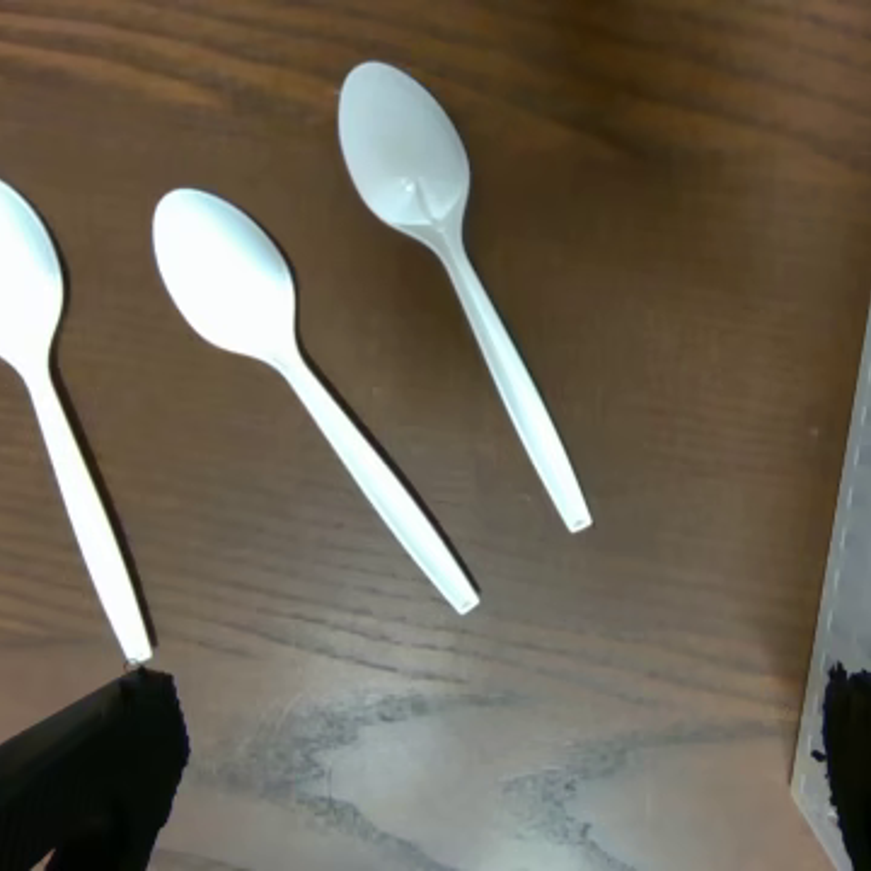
> Give the straight-line distance between the white spoon at pixel column 223, row 264 and the tool tip.
20.4 cm
> the move, not forward, that aims the claw at the white plastic utensil at pixel column 1, row 269?
left by 16.1 cm, up by 0.9 cm
> Let me know the depth of the white plastic utensil at pixel column 1, row 269.
25.5 cm
